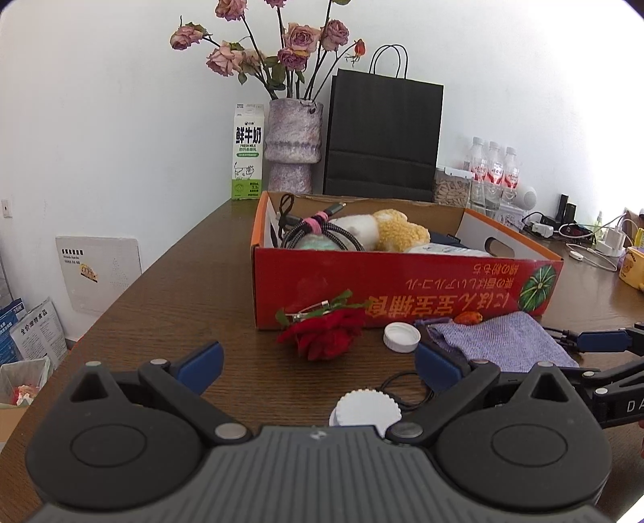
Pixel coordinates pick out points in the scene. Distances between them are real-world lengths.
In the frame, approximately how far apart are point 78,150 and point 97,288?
50.3 centimetres

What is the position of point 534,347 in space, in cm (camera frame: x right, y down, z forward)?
(19.3, 7.0, 21.3)

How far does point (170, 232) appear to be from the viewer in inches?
32.32

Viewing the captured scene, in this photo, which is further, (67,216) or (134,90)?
(67,216)

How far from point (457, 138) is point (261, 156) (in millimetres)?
533

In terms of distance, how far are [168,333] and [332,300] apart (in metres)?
0.137

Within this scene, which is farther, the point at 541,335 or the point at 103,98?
the point at 103,98

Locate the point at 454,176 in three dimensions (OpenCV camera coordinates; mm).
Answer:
(327, -225, 655)

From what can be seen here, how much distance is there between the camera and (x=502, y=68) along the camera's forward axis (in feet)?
2.027

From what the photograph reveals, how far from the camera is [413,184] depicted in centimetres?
66.1

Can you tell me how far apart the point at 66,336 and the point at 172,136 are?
3.500 feet

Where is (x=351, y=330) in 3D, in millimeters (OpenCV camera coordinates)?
(22, 42, 201)

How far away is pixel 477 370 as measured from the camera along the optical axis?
8.6 cm

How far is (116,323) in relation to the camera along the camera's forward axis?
0.723ft

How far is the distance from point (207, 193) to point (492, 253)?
2.336ft

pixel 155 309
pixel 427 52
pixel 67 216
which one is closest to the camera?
pixel 155 309

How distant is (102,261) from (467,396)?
3.660 ft

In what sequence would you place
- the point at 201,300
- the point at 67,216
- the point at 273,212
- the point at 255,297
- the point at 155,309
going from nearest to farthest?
the point at 255,297
the point at 155,309
the point at 201,300
the point at 273,212
the point at 67,216

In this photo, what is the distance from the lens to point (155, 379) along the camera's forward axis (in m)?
0.078

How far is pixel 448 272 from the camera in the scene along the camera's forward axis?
0.231 metres

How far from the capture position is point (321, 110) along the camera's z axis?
62.4 cm

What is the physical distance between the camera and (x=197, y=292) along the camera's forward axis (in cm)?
28.6
